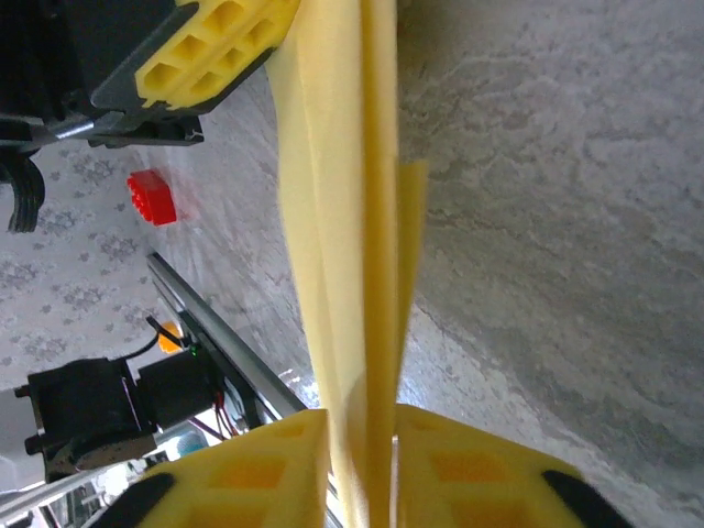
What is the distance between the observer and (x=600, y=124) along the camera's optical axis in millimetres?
70

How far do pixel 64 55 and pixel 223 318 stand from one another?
0.804ft

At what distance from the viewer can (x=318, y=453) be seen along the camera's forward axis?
7.6 centimetres

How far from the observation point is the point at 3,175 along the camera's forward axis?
0.493ft

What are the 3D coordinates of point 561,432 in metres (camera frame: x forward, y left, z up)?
(0.096, -0.047, -0.038)

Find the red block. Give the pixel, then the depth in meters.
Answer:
(153, 198), 0.359 meters

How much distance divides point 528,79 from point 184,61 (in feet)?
0.296

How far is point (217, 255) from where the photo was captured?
300 mm

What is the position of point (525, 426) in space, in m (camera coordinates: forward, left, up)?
(0.104, -0.042, -0.040)

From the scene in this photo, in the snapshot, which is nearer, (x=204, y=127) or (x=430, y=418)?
(x=430, y=418)

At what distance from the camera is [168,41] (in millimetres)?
106

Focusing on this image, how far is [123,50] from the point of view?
10.3 centimetres

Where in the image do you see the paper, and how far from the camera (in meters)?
(340, 220), 0.100 meters

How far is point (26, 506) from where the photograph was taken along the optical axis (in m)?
0.315

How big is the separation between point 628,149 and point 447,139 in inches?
1.53

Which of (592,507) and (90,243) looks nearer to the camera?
(592,507)

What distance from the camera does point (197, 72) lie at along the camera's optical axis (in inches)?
4.95

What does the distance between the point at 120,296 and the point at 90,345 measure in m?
0.085

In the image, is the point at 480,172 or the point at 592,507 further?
the point at 480,172
